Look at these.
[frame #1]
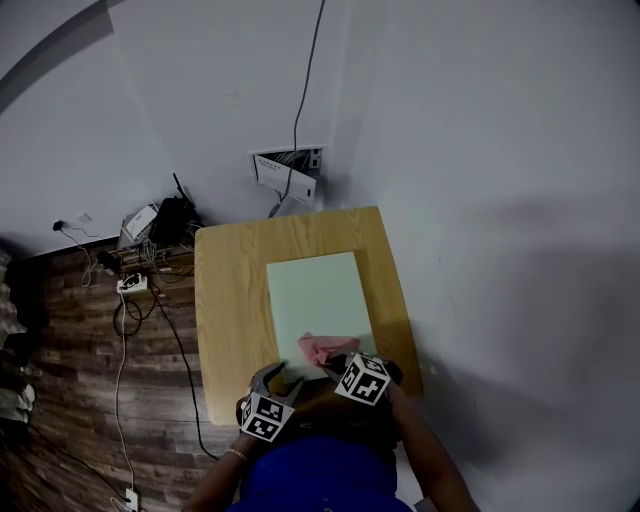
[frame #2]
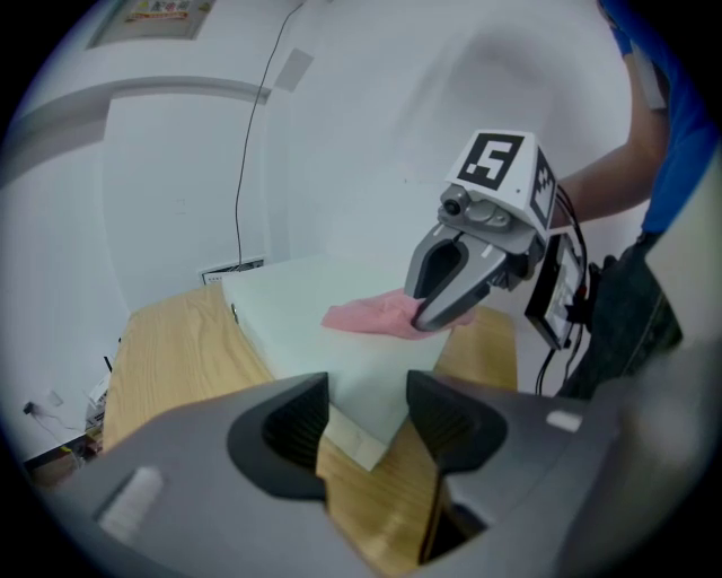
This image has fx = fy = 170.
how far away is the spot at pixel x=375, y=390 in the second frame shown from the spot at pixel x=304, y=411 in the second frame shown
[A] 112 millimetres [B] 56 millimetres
B

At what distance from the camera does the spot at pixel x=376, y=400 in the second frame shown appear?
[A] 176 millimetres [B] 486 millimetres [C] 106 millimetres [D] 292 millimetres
C

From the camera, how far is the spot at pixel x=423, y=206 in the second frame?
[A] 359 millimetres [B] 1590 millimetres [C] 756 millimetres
A

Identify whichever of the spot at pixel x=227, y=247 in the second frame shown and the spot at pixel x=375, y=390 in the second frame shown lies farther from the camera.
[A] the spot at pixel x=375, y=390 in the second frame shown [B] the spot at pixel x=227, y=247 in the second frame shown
B

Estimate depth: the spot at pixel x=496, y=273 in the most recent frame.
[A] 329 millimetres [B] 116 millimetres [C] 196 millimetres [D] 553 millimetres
B

